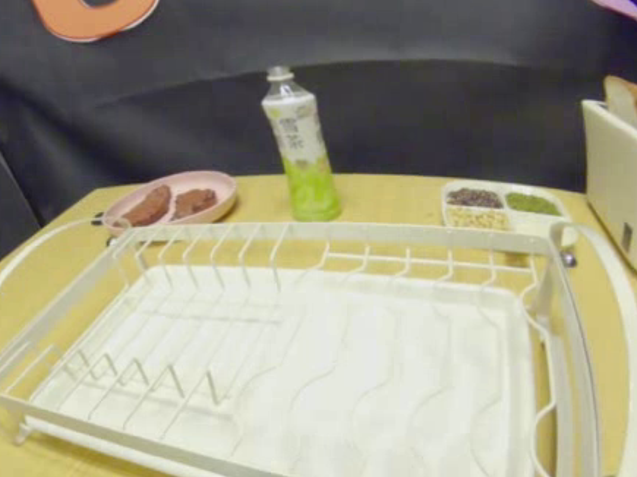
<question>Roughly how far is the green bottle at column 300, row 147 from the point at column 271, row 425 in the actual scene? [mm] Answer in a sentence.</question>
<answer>In the real scene, the green bottle at column 300, row 147 and the point at column 271, row 425 are separated by 368 millimeters, point to point.</answer>
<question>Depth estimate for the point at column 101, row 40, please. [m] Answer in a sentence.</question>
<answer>Relative to the camera, the point at column 101, row 40 sits at a depth of 0.757 meters.</answer>
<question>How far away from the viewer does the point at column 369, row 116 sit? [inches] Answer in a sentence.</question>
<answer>The distance between the lens and the point at column 369, row 116 is 29.9 inches.</answer>
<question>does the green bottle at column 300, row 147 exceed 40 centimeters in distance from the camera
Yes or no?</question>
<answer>Yes.</answer>
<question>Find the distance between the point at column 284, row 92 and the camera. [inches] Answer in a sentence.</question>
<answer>The range from the camera to the point at column 284, row 92 is 20.5 inches.</answer>
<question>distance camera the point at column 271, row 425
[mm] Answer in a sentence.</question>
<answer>The camera is separated from the point at column 271, row 425 by 271 millimeters.</answer>
